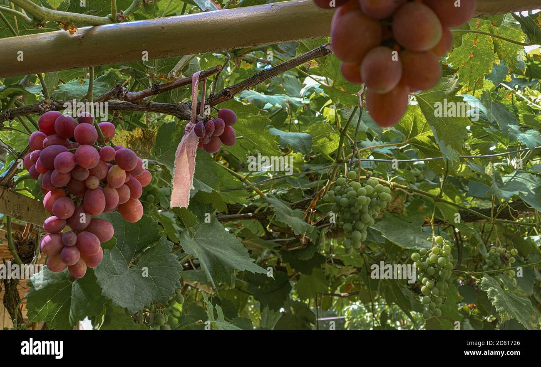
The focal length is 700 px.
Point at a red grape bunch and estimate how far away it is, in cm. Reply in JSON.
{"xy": [82, 187], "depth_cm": 78.1}
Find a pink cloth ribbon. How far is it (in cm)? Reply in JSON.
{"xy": [187, 152], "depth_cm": 75.4}
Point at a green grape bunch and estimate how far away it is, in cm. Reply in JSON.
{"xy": [356, 208], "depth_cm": 120.0}
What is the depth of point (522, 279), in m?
1.610
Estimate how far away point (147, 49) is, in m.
0.594
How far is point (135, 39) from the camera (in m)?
0.596
